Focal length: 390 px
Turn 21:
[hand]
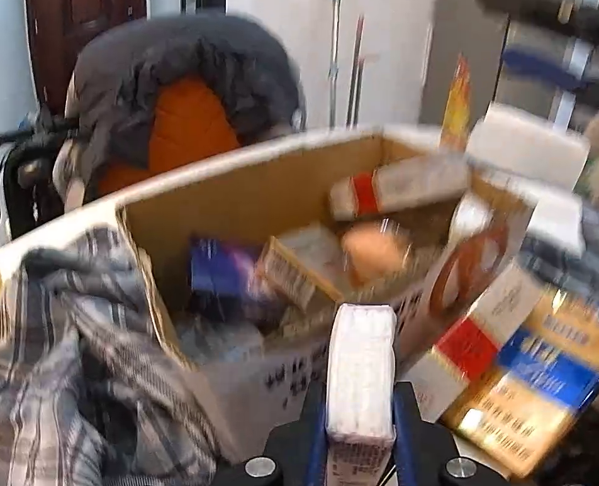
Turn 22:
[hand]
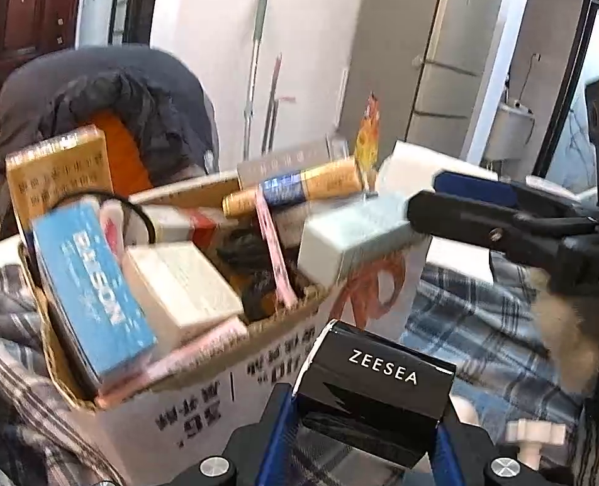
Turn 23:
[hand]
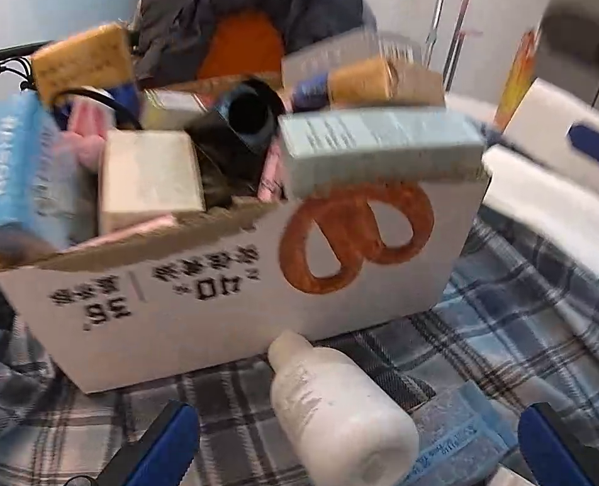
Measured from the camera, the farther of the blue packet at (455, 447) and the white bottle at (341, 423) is the blue packet.
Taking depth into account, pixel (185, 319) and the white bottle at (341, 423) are 83 millimeters apart.
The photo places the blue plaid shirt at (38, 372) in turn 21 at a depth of 207 millimeters.
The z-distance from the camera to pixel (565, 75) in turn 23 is 1297 millimeters.
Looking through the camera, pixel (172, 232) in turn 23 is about 130 millimeters away.
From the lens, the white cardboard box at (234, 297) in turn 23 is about 160 millimeters away.
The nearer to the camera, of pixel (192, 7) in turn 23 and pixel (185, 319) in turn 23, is pixel (185, 319) in turn 23.
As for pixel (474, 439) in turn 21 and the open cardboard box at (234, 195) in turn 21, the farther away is the open cardboard box at (234, 195) in turn 21.
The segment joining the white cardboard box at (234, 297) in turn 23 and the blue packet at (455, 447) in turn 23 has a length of 113 millimeters.
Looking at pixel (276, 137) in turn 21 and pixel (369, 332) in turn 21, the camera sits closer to pixel (369, 332) in turn 21.
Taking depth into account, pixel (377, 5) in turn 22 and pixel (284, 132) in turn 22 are 799 millimeters apart.
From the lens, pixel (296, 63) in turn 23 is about 200 millimeters away.
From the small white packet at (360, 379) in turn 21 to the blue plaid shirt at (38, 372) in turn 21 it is 225 millimeters.
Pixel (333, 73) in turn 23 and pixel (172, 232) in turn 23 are 108 millimeters apart.
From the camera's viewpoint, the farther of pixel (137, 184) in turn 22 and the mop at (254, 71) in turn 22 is the mop at (254, 71) in turn 22.
